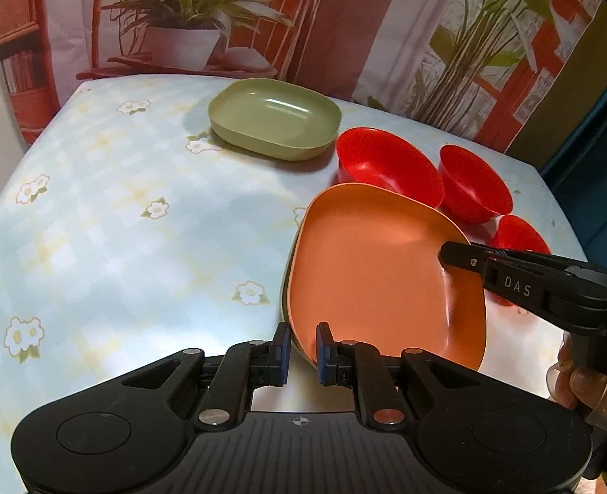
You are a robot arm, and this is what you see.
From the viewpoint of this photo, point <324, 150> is 0.309 metres away.
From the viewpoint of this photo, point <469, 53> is 0.398 metres away.
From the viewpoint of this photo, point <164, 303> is 0.199 metres away.
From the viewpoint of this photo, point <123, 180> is 0.250 metres away.
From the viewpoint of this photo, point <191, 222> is 0.243 metres away.
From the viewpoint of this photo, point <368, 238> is 0.219 metres away.
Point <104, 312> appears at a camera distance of 0.181 metres.
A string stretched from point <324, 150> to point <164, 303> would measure 0.220 metres.
